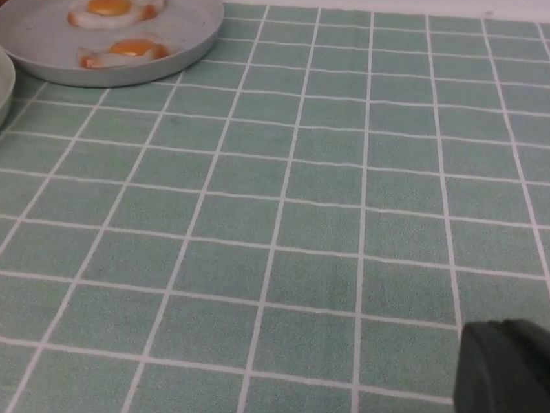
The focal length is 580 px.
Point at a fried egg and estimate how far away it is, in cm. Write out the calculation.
Pixel: (112, 8)
Endpoints: (69, 9), (163, 9)
Apparent span = 163 - 69 = 94 px
Physical span ≈ 8.2 cm
Depth = focal length * physical span / apparent span = 580 * 8.2 / 94 = 50.6 cm
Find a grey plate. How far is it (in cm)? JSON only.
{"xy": [31, 31], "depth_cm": 49.2}
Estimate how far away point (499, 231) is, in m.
0.33
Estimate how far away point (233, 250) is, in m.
0.32
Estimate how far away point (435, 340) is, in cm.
27.8
